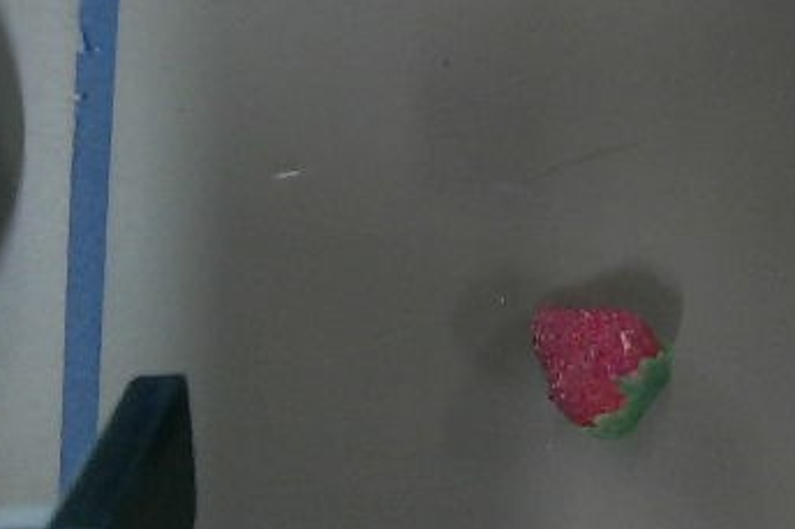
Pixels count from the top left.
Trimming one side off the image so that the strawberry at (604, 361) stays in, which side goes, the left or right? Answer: Left
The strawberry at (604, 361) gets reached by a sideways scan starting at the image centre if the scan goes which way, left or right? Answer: Right
